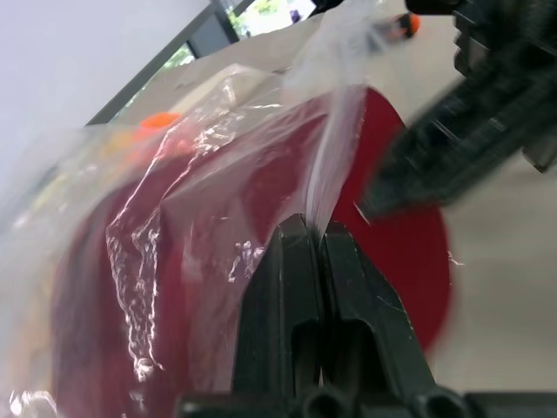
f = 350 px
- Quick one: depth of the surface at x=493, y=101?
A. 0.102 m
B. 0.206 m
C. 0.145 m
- A.
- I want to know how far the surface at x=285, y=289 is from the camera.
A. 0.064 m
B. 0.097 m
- A.
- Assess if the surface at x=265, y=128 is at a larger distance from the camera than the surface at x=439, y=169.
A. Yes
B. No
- A.
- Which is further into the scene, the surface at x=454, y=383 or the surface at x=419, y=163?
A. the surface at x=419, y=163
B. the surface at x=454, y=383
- B.
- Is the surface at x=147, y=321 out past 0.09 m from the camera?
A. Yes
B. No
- A.
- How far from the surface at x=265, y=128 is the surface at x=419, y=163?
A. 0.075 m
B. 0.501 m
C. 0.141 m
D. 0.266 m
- A.
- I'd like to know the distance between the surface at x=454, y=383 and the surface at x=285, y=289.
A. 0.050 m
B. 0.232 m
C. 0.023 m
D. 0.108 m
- D.
